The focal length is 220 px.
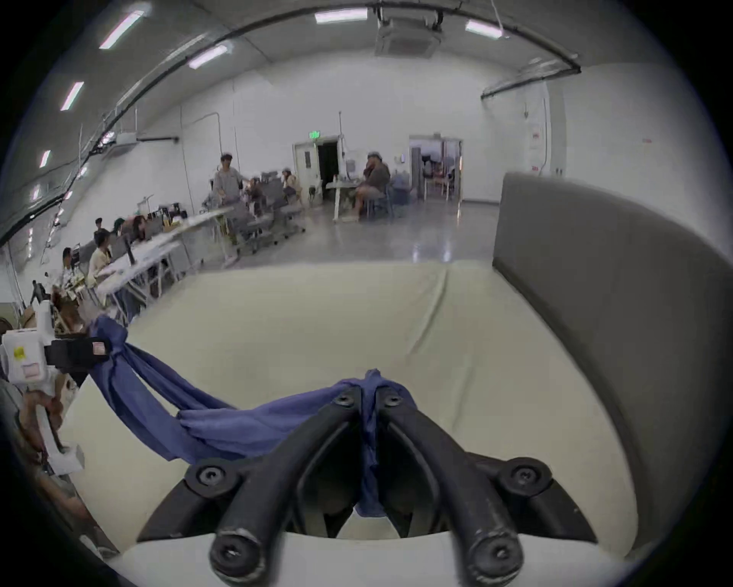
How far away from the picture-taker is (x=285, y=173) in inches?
181.61

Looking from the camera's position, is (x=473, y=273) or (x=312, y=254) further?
(x=312, y=254)

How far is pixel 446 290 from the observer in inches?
33.45

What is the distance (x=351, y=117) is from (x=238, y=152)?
378.5cm

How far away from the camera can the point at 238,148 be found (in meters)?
5.177

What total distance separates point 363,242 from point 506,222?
2.253 meters

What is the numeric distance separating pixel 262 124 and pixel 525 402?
7.965m

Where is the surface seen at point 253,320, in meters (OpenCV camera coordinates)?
(-0.423, 0.102, 0.742)

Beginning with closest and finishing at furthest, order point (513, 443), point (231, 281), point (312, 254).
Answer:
point (513, 443) → point (231, 281) → point (312, 254)

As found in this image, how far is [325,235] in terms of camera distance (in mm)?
3412

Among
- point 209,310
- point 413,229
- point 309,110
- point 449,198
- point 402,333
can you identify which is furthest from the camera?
point 449,198

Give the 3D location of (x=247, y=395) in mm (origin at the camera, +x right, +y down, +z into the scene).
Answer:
(-308, 263, 467)

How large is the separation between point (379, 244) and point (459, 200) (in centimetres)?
495.2

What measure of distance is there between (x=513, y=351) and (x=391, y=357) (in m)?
0.373

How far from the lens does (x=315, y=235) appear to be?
343.7cm

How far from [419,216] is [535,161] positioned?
5.000m

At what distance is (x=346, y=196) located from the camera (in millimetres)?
4105

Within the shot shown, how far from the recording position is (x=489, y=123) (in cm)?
470.9

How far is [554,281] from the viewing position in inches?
22.48

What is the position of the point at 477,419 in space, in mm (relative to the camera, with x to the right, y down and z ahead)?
(243, 277, 385)

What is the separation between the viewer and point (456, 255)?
8.110 ft

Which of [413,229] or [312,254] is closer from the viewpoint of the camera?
[312,254]

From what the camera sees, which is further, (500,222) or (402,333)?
(500,222)
